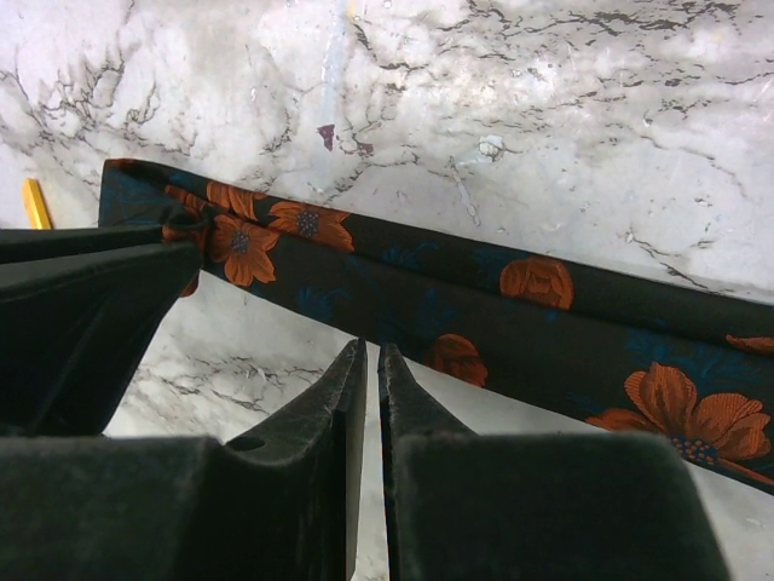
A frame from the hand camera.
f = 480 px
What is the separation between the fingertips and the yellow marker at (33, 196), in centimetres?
24.8
